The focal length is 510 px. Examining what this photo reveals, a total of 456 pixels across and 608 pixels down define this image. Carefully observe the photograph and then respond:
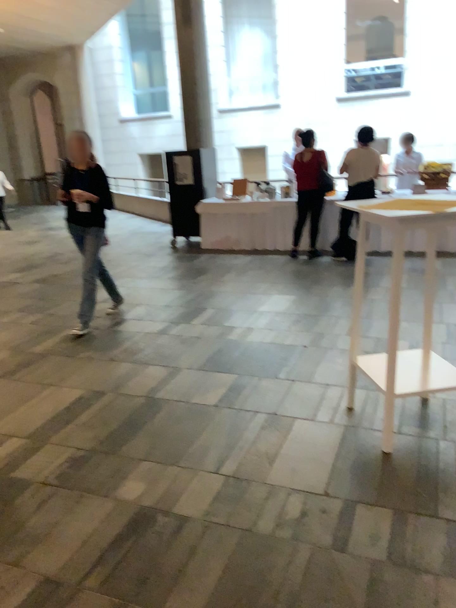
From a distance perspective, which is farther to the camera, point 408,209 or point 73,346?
point 73,346

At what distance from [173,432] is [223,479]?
523 millimetres

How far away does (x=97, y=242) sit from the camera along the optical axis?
15.2 feet

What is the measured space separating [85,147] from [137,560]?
347 cm

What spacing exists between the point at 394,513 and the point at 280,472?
544mm

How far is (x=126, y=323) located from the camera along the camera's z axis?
15.2 ft

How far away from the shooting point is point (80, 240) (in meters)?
4.58

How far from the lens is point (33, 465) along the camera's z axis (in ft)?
8.46

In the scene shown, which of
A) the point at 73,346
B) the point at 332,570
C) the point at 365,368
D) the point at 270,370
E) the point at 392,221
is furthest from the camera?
the point at 73,346

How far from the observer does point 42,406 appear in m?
3.19

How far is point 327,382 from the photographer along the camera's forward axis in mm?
3250

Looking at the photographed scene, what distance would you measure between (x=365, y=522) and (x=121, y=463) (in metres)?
1.21

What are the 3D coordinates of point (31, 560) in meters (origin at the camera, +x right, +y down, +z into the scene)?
(-0.77, 1.01, 1.98)

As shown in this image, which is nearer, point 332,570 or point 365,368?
point 332,570

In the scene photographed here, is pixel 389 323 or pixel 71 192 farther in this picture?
pixel 71 192

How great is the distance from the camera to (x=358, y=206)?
251cm

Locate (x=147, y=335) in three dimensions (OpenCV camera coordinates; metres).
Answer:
(-0.70, 0.28, 4.31)

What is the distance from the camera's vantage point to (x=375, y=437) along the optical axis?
2.64 metres

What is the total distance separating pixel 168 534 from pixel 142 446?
2.25 feet

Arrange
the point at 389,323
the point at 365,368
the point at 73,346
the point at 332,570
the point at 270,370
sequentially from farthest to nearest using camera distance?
the point at 73,346 → the point at 270,370 → the point at 365,368 → the point at 389,323 → the point at 332,570

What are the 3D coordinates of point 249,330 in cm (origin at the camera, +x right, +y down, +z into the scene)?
(17, 24, 427)

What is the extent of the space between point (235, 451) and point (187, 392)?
0.74 m

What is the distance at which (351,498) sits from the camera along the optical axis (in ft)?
7.21
